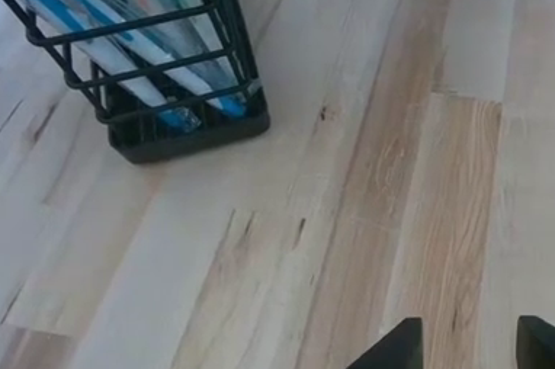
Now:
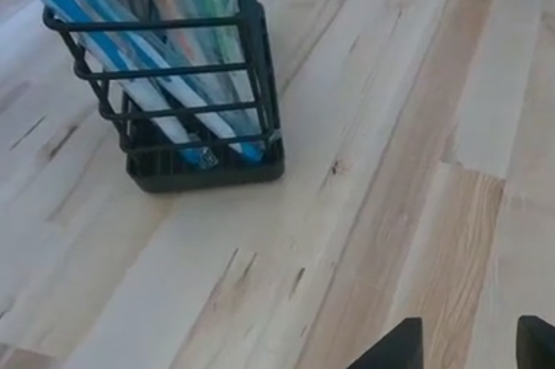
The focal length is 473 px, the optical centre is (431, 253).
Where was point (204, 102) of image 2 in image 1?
[171, 57]
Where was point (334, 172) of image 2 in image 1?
[323, 117]
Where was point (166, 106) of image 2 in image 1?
[132, 67]
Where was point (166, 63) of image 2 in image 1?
[121, 17]
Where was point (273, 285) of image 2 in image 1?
[275, 240]
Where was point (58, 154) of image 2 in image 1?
[42, 136]
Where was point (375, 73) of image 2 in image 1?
[353, 8]
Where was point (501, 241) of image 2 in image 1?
[505, 167]
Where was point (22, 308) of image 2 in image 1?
[32, 292]
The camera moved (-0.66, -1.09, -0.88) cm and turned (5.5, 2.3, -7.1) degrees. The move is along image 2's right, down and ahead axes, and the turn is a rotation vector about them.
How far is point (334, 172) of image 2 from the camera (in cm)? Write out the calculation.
Match in image 1: (323, 117)
Lens distortion: small
Corrected for the turn = (323, 117) rotated by (-5.5, -2.3, 7.1) degrees = (320, 151)
Shift in y = 151 − 172 = -21 px
Pixels from centre = 151 − 253 = -102 px
Depth = (focal length × move down − pixels from centre × move ahead) / shift = (473 × (-1.09) − (-102) × (-0.88)) / (-21) = (-515.57 − 89.76) / (-21) = -605.33 / (-21) = 28.8 cm
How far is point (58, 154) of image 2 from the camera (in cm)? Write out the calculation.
Match in image 1: (42, 136)
Lens distortion: too large to triangulate
Depth by eye ≈ 26.5 cm
